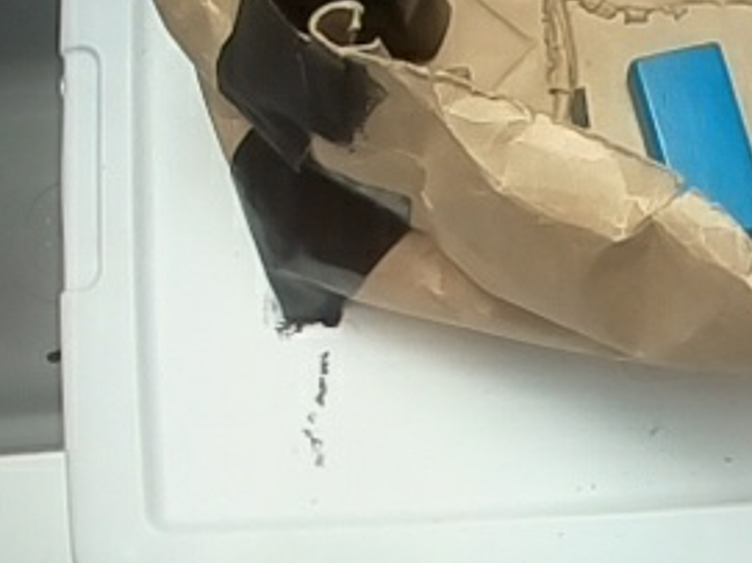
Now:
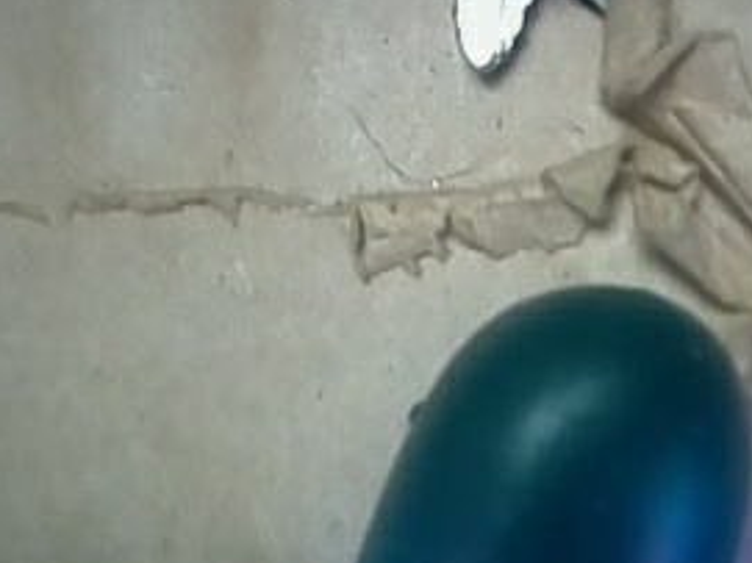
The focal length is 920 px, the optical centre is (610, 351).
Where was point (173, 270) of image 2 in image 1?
out of view
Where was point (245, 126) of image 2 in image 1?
out of view
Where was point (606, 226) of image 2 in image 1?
out of view
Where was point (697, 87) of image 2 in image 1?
out of view
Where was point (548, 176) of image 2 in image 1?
out of view
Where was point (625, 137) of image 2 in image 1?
out of view
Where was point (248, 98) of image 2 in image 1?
out of view
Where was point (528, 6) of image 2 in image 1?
out of view
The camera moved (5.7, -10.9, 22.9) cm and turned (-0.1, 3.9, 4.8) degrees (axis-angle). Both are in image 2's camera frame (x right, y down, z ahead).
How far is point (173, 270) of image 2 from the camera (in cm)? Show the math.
Same point in image 1: out of view, so can't triangulate
Depth ≈ 7.9 cm
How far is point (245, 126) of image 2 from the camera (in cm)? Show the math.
Same point in image 1: out of view, so can't triangulate
Depth ≈ 8.0 cm
